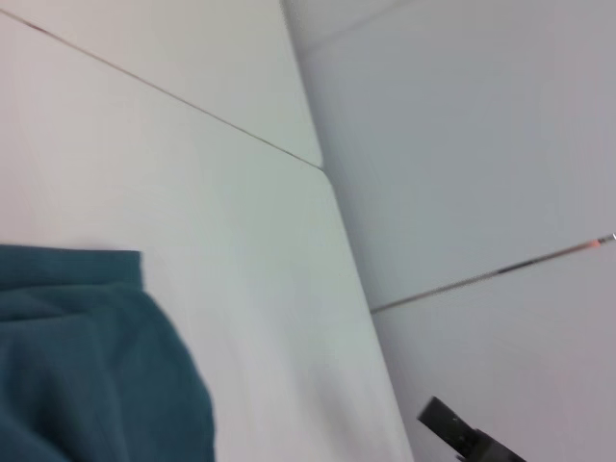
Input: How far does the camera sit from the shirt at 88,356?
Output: roughly 29.5 cm
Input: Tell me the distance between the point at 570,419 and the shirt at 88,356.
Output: roughly 57.9 cm
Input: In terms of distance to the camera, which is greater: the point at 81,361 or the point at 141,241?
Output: the point at 141,241
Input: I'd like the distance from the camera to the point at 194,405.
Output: roughly 36.1 cm
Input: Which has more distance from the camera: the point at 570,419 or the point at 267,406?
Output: the point at 570,419
